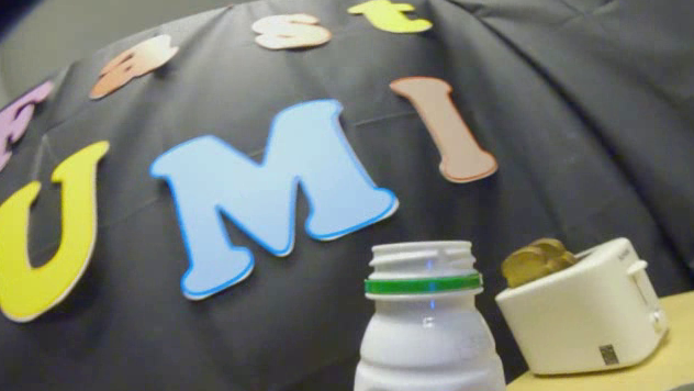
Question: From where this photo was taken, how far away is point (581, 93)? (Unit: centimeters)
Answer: roughly 66.7 cm

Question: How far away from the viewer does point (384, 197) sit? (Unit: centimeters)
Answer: roughly 61.2 cm

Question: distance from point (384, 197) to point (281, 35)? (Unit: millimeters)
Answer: roughly 554 mm

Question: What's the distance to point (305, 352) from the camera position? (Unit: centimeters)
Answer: roughly 47.9 cm

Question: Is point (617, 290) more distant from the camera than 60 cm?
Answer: no

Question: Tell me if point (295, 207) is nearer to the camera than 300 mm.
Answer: no

